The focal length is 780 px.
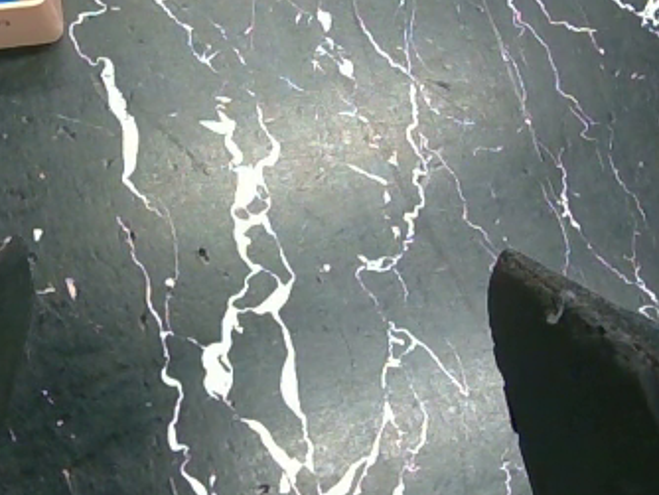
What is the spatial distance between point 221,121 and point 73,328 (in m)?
0.098

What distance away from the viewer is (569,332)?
113 mm

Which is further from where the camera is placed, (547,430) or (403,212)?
(403,212)

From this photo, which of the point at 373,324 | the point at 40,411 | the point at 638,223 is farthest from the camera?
the point at 638,223

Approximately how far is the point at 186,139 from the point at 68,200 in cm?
5.1

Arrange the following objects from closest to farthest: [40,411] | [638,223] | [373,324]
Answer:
[40,411]
[373,324]
[638,223]

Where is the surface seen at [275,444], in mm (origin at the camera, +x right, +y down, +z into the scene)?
(-21, 74, 301)

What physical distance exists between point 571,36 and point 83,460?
263mm

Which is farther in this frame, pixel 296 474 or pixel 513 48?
pixel 513 48

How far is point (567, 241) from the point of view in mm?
329

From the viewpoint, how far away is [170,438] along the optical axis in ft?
0.963

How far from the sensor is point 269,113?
0.307 m

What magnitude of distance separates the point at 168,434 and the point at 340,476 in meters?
0.067

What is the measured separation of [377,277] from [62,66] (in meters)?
0.150

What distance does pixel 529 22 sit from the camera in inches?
13.06

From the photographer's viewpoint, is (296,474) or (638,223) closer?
(296,474)

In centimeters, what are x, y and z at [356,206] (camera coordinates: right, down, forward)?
(1.0, -1.7, 31.2)

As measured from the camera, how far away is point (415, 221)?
1.039ft

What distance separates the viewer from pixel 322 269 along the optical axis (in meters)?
0.308

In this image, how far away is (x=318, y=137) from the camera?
31.1 centimetres

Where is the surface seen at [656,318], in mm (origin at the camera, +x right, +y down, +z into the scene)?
(134, 28, 335)

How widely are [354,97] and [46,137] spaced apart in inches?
4.86

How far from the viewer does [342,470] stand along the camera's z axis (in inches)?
12.04
